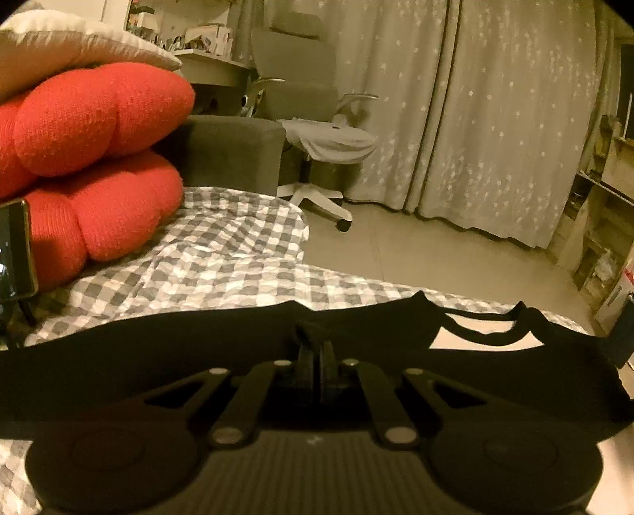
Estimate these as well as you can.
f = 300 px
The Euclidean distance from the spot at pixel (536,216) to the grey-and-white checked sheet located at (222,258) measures 206.6 cm.
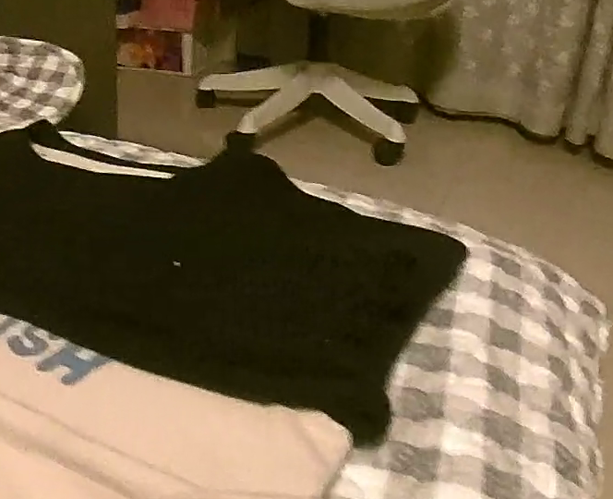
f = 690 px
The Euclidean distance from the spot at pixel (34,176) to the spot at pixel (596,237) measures 120.0 cm.
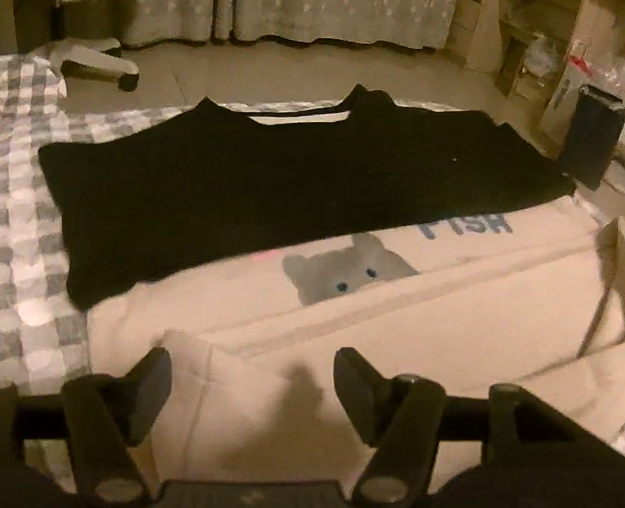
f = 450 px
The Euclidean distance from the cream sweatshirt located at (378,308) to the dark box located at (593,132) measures 143.1 cm.
